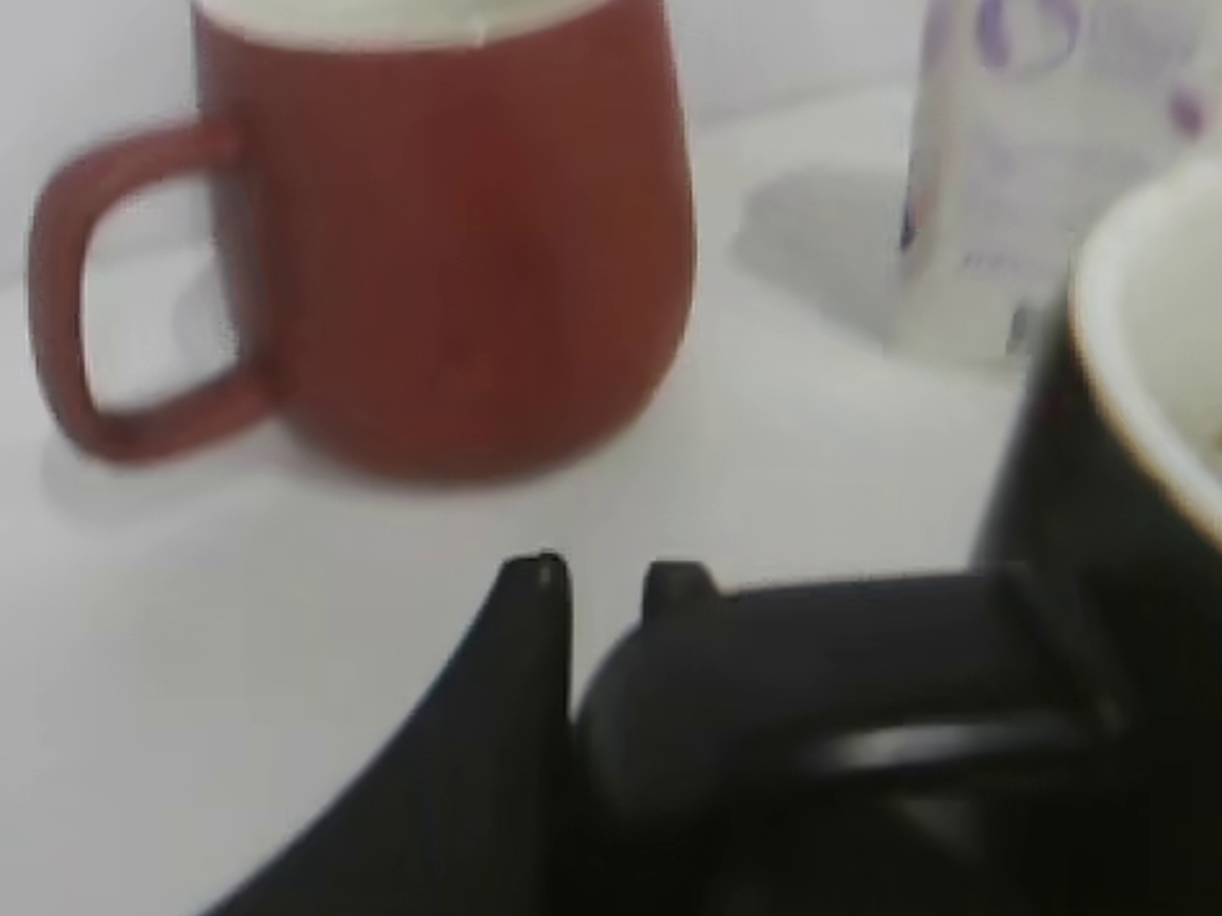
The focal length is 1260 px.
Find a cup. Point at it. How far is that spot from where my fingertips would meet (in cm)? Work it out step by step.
Where the fingertips would meet: pixel (604, 682), depth ≈ 12.0 cm
Cup: pixel (438, 142), depth ≈ 18.9 cm
Ahead = object depth - fingertip depth = 18.9 - 12.0 = 6.9 cm
Right of the fingertips ≈ -2.3 cm
Down from the fingertips ≈ -6.0 cm
Total distance = √(ahead² + right² + down²) = √(6.9² + (-2.3)² + (-6.0)²) = 9.4 cm
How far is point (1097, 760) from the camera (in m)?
0.066
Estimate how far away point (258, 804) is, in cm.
17.4
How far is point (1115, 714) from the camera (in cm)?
6.6
